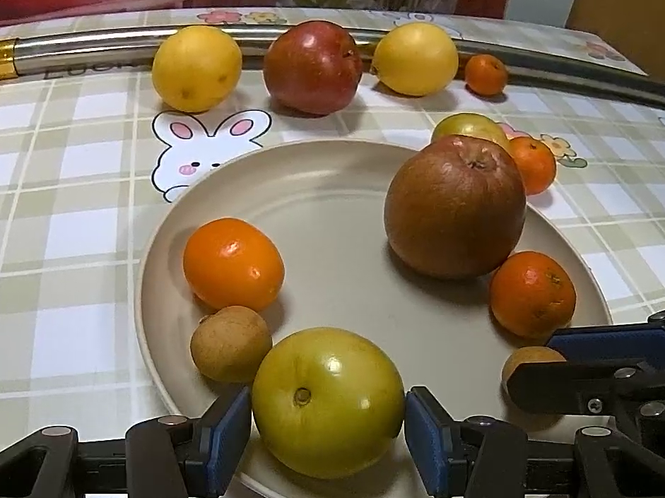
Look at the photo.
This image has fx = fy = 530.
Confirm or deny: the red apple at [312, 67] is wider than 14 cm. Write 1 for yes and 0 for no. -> 0
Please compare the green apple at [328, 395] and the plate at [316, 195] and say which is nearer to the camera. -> The green apple
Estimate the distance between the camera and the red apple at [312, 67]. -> 28.6 cm
